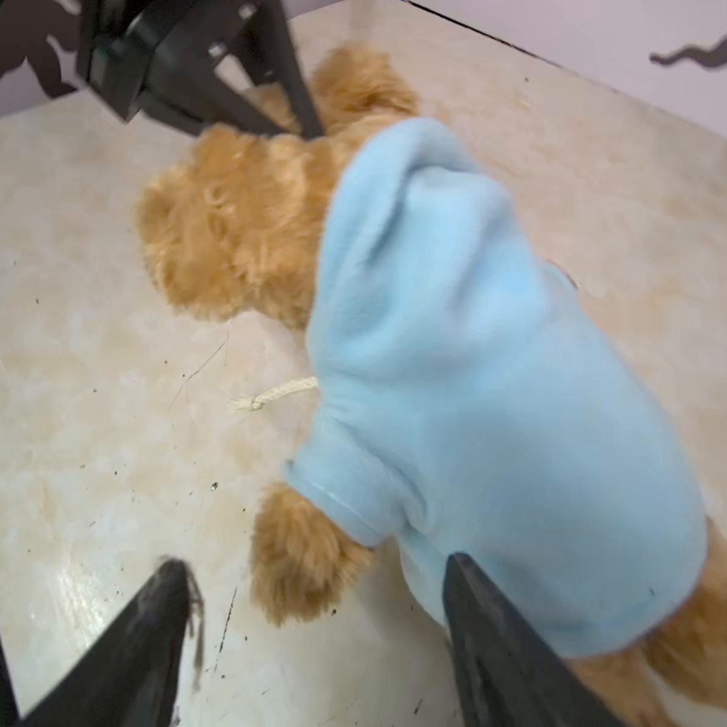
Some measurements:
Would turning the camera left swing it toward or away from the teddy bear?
toward
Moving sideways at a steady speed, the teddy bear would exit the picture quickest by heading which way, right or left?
left
